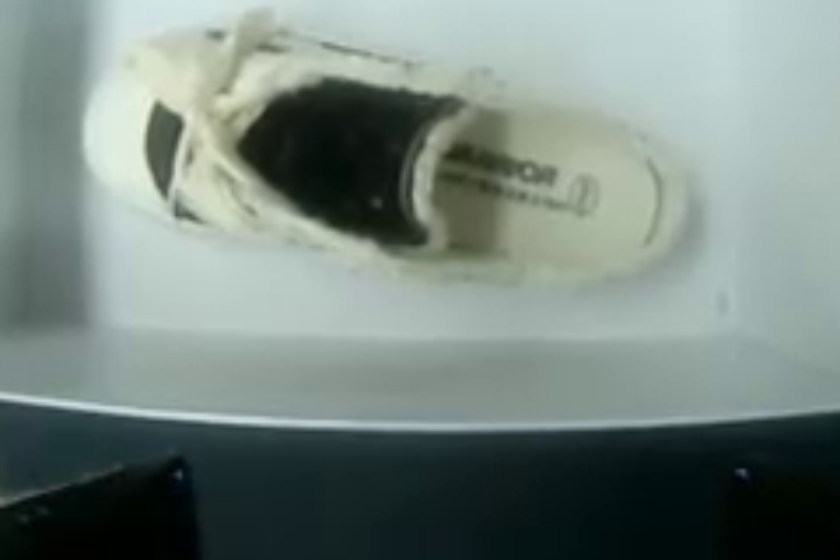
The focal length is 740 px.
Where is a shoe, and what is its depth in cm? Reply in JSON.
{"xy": [267, 134], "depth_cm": 27.5}
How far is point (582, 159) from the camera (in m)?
0.32
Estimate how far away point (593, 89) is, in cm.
34.2
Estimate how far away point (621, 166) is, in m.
0.32
